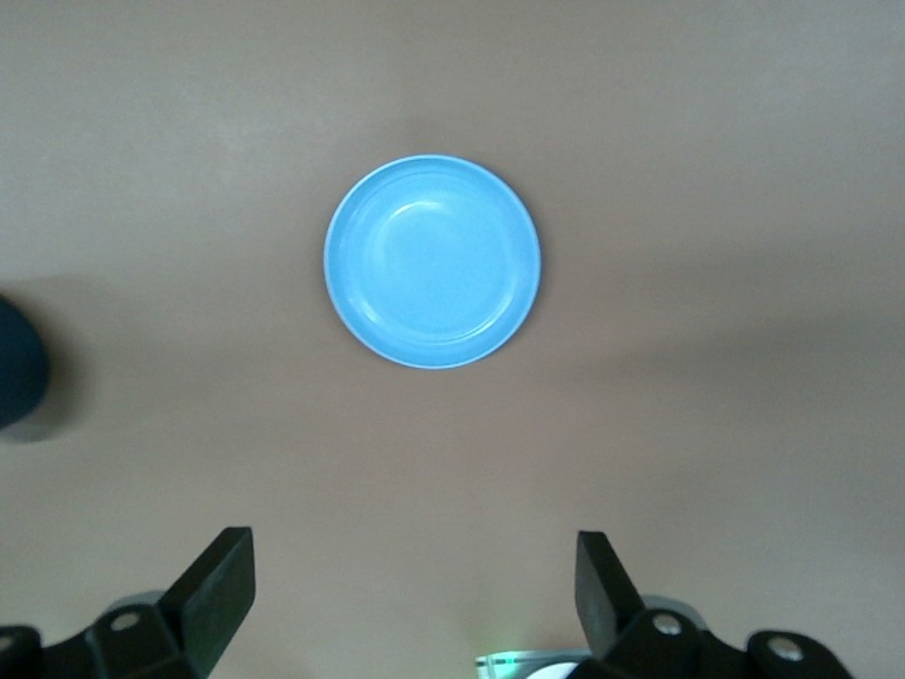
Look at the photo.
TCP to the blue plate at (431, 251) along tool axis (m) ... 0.368
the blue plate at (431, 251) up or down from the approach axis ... up
